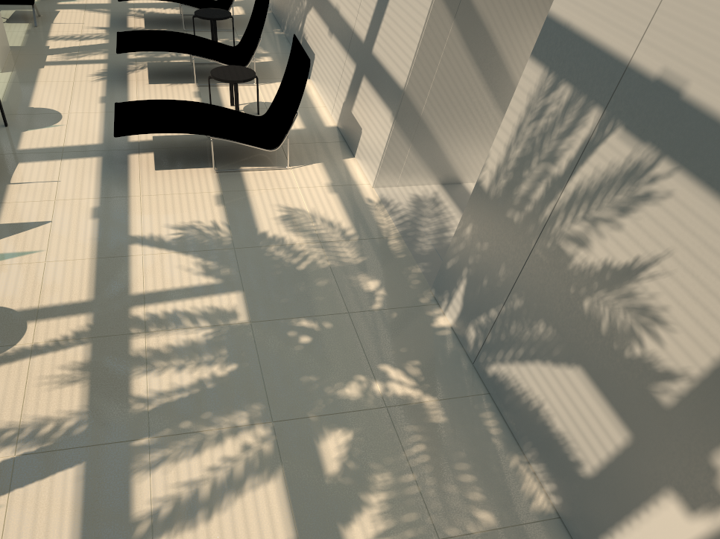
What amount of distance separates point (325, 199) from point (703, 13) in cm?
418

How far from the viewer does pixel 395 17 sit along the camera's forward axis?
7329mm

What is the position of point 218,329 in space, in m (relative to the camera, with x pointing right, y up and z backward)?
(-1.12, -0.48, -5.16)

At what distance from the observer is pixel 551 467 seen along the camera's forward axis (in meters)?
4.00

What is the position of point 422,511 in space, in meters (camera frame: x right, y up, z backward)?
(0.39, -1.48, -3.82)

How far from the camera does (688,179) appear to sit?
3.42 metres

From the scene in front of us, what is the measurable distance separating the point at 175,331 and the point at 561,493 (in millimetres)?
3103

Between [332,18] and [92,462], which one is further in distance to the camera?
[332,18]

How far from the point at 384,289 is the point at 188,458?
8.01 feet

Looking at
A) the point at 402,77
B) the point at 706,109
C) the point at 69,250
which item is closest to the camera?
the point at 706,109

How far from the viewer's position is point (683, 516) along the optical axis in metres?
3.06

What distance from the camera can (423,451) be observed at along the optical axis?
167 inches

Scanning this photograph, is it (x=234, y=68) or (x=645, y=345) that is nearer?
(x=645, y=345)

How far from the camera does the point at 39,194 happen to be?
6750 millimetres

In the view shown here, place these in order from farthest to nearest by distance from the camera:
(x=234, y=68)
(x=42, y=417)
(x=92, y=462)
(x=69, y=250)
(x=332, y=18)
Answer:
(x=332, y=18) → (x=234, y=68) → (x=69, y=250) → (x=42, y=417) → (x=92, y=462)

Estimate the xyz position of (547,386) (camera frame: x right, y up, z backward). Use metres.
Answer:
(1.22, -0.76, -4.17)

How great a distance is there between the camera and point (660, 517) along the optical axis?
3.18 m

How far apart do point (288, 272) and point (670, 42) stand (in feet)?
11.1

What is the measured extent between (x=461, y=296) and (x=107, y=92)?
6.21 meters

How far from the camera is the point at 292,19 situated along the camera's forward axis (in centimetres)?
1150

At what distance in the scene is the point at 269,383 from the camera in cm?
468

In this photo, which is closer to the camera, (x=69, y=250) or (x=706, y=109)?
(x=706, y=109)

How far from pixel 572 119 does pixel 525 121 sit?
1.72 ft
